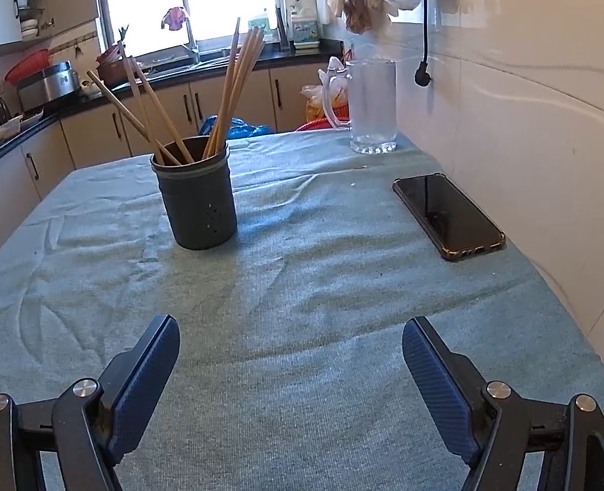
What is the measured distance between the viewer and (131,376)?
3.10 inches

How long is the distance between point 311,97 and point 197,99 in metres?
0.530

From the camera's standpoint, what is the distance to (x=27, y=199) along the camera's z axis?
104.4 cm

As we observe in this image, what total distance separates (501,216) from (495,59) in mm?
268

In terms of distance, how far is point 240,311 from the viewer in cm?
27.4

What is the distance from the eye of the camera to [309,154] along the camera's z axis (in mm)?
533

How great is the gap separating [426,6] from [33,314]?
0.837 meters

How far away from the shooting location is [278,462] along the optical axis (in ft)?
0.557

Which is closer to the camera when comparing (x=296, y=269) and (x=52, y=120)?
(x=296, y=269)

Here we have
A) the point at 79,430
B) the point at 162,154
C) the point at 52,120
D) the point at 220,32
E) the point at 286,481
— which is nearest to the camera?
the point at 79,430

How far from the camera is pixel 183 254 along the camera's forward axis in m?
0.341

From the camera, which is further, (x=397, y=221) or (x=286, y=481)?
(x=397, y=221)

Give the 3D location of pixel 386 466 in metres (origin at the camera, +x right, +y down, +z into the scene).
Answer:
(0.050, 0.129, 0.162)

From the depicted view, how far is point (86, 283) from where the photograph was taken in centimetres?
30.7

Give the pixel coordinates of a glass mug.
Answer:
(370, 106)

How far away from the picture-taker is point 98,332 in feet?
0.837

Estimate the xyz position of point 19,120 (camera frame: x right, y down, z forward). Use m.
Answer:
(-1.211, -0.518, 0.984)

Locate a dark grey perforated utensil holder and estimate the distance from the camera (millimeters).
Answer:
(197, 199), 313 millimeters

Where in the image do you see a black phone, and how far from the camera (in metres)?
(448, 213), 0.350 metres

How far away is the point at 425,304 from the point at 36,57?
223.6 cm
